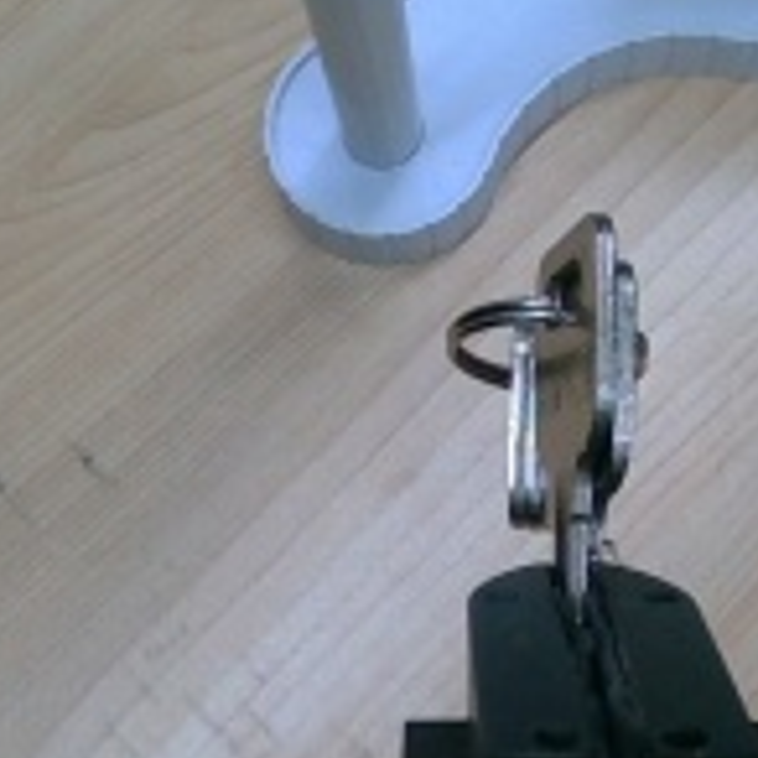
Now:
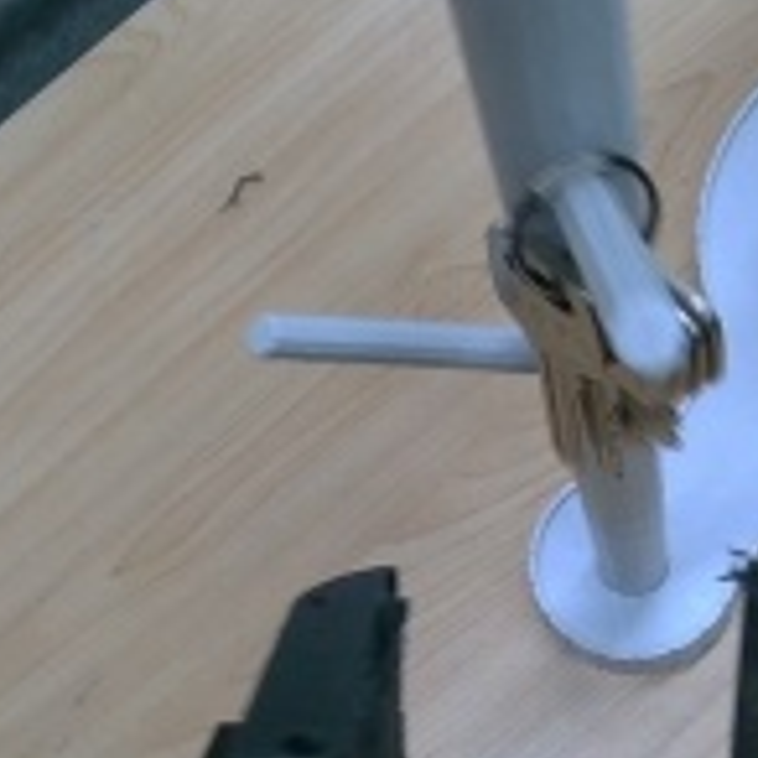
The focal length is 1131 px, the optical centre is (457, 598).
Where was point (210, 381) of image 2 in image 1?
out of view
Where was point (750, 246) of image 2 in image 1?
out of view
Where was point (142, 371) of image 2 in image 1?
out of view
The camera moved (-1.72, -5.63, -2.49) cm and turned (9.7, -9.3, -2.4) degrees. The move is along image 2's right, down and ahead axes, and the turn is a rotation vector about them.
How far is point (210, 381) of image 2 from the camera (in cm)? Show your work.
Match in image 1: out of view, so can't triangulate
Depth by eye ≈ 37.5 cm
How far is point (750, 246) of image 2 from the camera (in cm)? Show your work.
Match in image 1: out of view, so can't triangulate
Depth by eye ≈ 33.8 cm
